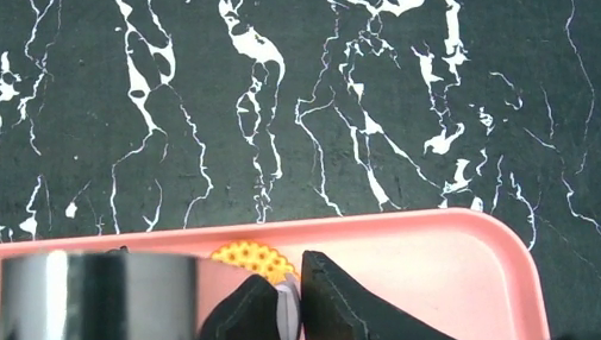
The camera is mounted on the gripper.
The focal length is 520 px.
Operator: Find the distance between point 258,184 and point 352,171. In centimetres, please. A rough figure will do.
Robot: 5 centimetres
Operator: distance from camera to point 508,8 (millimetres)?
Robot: Somewhere near 284 millimetres.
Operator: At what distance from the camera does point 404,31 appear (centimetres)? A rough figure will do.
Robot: That's 27 centimetres.
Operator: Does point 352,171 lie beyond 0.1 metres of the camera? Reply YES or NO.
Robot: YES
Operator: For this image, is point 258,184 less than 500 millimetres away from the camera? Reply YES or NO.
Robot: YES
